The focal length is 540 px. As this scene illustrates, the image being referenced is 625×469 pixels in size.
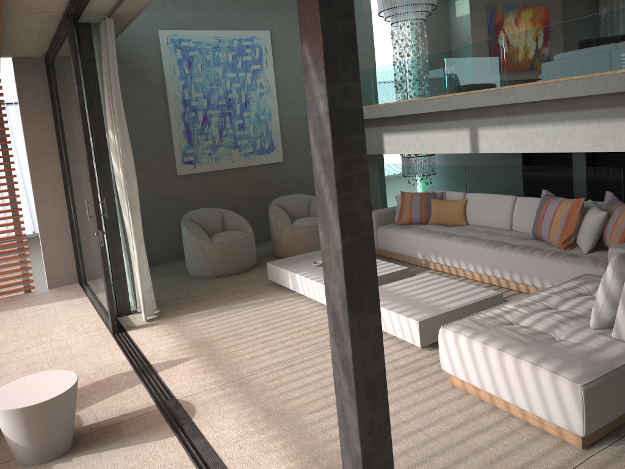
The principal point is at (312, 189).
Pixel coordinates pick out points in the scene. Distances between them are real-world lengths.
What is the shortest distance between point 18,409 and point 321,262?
3.40 meters

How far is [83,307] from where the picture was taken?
607cm

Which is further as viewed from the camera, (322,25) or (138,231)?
(138,231)

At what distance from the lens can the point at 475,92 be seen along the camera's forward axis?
6316mm

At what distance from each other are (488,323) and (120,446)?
7.69 feet

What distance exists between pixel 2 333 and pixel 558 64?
632 cm

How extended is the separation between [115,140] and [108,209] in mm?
699

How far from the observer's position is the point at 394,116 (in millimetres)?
8115

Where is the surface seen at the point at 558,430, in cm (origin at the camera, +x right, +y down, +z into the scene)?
(127, 125, 279)

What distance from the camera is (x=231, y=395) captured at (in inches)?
143

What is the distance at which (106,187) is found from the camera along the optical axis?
5.40m

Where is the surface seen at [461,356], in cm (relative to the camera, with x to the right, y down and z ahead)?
(91, 101, 328)

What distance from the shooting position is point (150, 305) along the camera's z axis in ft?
17.7

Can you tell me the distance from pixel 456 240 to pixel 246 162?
376 centimetres

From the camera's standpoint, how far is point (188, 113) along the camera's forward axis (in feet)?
25.6

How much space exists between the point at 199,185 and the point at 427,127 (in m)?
3.40

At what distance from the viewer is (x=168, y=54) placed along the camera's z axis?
300 inches

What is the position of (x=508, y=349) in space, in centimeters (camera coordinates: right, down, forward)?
(109, 90, 302)

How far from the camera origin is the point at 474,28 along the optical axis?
9915mm

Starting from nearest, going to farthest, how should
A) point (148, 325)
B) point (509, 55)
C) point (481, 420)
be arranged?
1. point (481, 420)
2. point (148, 325)
3. point (509, 55)

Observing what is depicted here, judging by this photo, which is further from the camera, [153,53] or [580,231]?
[153,53]

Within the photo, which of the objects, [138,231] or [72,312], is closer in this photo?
[138,231]

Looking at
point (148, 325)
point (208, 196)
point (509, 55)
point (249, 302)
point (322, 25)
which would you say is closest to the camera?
point (322, 25)
